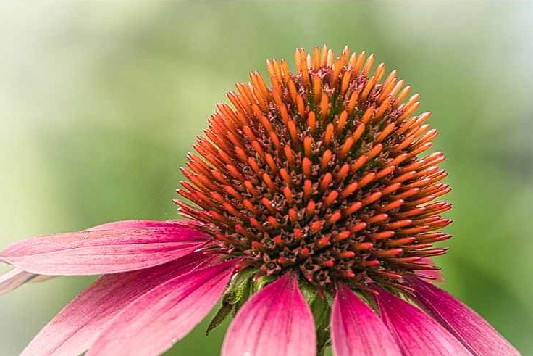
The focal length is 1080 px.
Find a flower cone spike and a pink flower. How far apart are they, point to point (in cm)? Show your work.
Flower cone spike: pixel (319, 174), depth ≈ 15.1 cm
Pink flower: pixel (294, 269), depth ≈ 14.6 cm
Difference across the image ≈ 1.3 cm
Depth difference = 15.1 - 14.6 = 0.5 cm
Straight-line distance = √(difference across the image² + depth difference²) = √(1.3² + 0.5²) = 1.4 cm
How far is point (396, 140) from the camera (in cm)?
15.9
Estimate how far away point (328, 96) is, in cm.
15.8
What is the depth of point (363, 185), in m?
0.150
